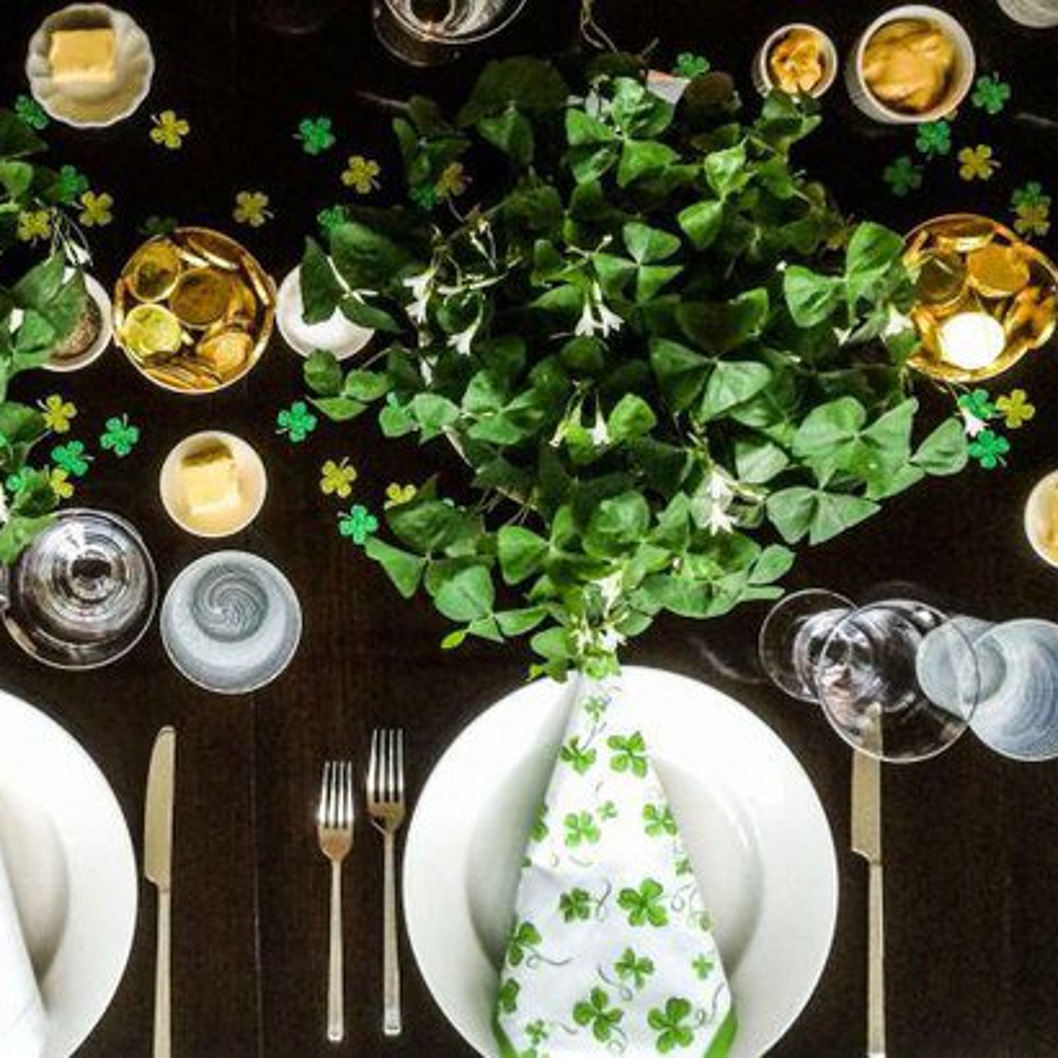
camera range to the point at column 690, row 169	109.3 centimeters.
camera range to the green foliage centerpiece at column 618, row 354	111.9 centimeters.
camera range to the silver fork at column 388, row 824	135.3 centimeters.
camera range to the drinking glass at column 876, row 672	136.0 centimeters.
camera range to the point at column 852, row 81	135.0 centimeters.
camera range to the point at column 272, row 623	134.3 centimeters.
